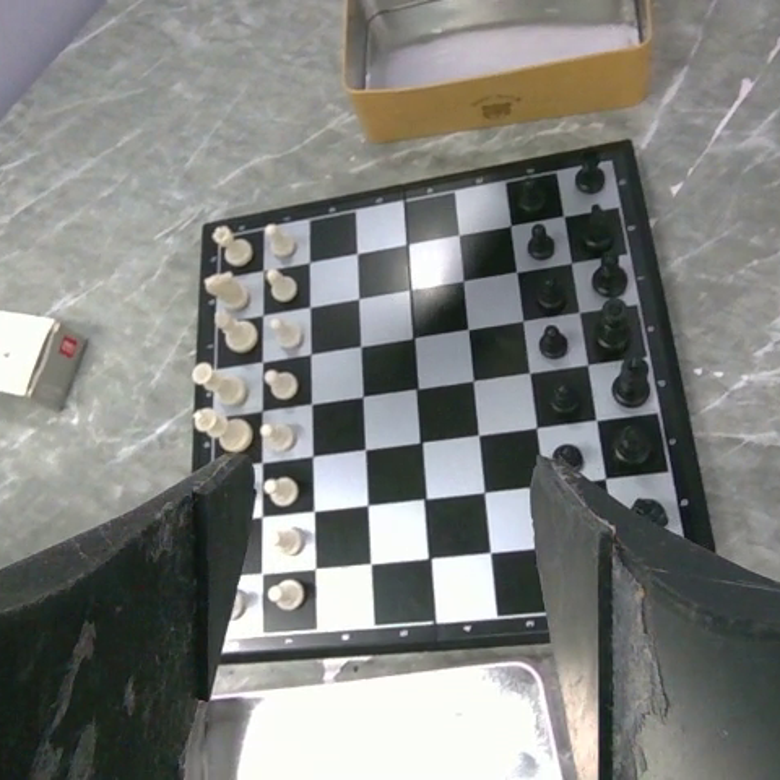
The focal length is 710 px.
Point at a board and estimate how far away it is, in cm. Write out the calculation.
Location: (421, 421)
Opposite edges: (388, 189), (477, 644)
Apparent size = sqrt((477 - 388)^2 + (644 - 189)^2) = 464 px
Physical size ≈ 27.7 cm
Depth = focal length * physical size / apparent size = 710 * 27.7 / 464 = 42.4 cm
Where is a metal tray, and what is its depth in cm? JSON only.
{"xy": [421, 41], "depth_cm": 50.2}
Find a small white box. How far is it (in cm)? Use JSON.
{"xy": [10, 353], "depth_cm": 45.8}
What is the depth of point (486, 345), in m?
0.40
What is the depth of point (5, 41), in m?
0.57
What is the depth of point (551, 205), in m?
0.42
